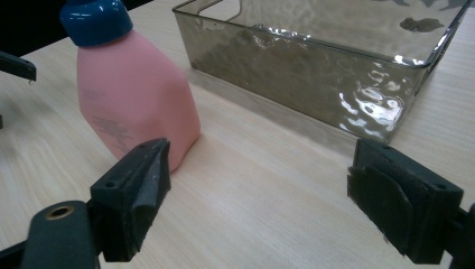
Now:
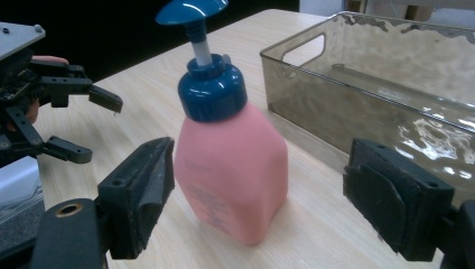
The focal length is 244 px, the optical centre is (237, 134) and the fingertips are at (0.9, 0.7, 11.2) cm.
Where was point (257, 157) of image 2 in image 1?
[149, 81]
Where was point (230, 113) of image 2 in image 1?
[113, 37]
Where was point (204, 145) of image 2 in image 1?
[94, 70]
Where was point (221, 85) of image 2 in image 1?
[101, 8]
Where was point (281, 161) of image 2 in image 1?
[181, 91]
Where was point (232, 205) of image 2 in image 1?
[132, 127]
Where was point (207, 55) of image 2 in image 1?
out of view
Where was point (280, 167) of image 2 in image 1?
[181, 96]
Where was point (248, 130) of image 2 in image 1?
[135, 55]
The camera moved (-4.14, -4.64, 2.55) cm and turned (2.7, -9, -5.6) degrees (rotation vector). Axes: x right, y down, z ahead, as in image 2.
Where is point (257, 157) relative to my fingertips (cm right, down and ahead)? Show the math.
Same point in image 1: (149, 81)
Lens distortion: small
With the camera's turn undone = (149, 81) rotated by (-2.7, 9, 5.6) degrees = (196, 89)
Parallax in y = 89 − 157 = -68 px
Pixels from centre = 89 − 134 = -45 px
Depth = (focal length × move down − pixels from centre × move ahead) / parallax = (244 × (-4.64) − (-45) × 2.55) / (-68) = (-1132.16 − (-114.75)) / (-68) = -1017.41 / (-68) = 15.0 cm
Right of the camera = (x − centre x) × depth / focal length = (257 − 237) × 15.0 / 244 = 1.2 cm
Down from the camera = (y − centre y) × depth / focal length = (157 − 134) × 15.0 / 244 = 1.4 cm
From the fingertips = (right, down, depth) − fingertips = (1.2, 1.4, 15.0) − (0.9, 0.7, 11.2) = (0.3, 0.7, 3.8) cm
Would the fingertips close on that exact spot? no
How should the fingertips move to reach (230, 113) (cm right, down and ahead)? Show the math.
Same point in image 1: (113, 37)
Lens distortion: small
With the camera's turn undone = (113, 37) rotated by (-2.7, 9, 5.6) degrees = (168, 47)
Parallax in y = 47 − 113 = -66 px
Pixels from centre = 47 − 134 = -87 px
Depth = (focal length × move down − pixels from centre × move ahead) / parallax = (244 × (-4.64) − (-87) × 2.55) / (-66) = (-1132.16 − (-221.85)) / (-66) = -910.31 / (-66) = 13.8 cm
Right of the camera = (x − centre x) × depth / focal length = (230 − 237) × 13.8 / 244 = -0.4 cm
Down from the camera = (y − centre y) × depth / focal length = (113 − 134) × 13.8 / 244 = -1.2 cm
From the fingertips = (right, down, depth) − fingertips = (-0.4, -1.2, 13.8) − (0.9, 0.7, 11.2) = (-1.3, -1.9, 2.6) cm
Would the fingertips close on that exact spot? no
